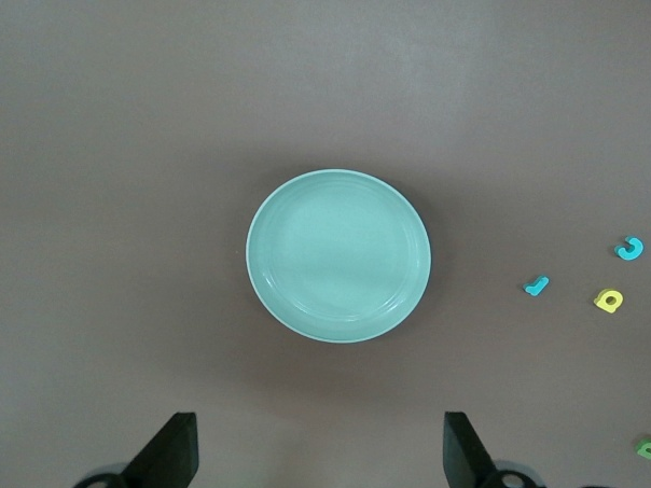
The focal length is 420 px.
- Gripper vs the green plate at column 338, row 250 in the camera picture: move up or move down to point straight at it?
- Go up to aim at the green plate.
- If we only count the gripper's forward direction, how far is the green plate from the fingertips?
- 302 millimetres.
